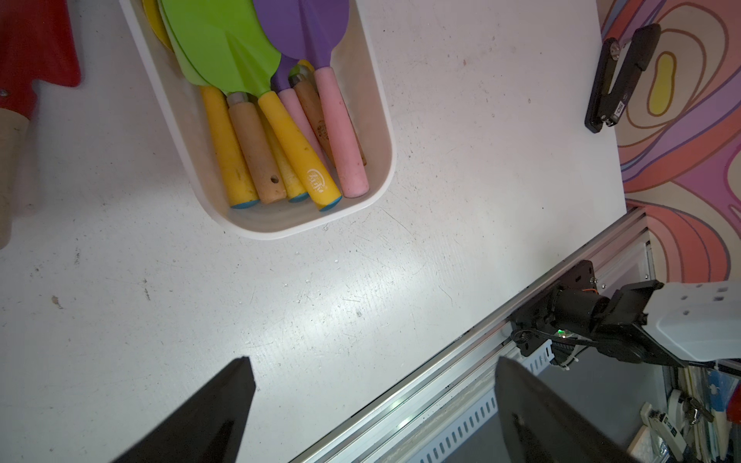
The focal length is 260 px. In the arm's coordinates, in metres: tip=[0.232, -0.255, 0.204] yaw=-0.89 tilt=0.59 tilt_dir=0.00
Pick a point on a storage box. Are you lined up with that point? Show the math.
Storage box: at (387, 160)
Where the gripper would land: (300, 275)
Gap right in the picture ≈ 0.069 m
Gap up in the picture ≈ 0.105 m
Picture right, in the arm's axes = (cos(yaw), sin(yaw)) = (cos(-0.89), sin(-0.89)) = (0.629, -0.777)
Picture up, in the arm's axes = (-sin(yaw), cos(yaw)) = (0.777, 0.629)
Move = gap right × picture right + gap up × picture up = 0.069 × (0.629, -0.777) + 0.105 × (0.777, 0.629) = (0.125, 0.012) m
New position = tip + move = (0.232, -0.255) + (0.125, 0.012) = (0.357, -0.243) m
Distance to move = √(0.125² + 0.012²) = 0.126 m
Lined up (within 0.02 m)? 0.126 ≥ 0.02, so no
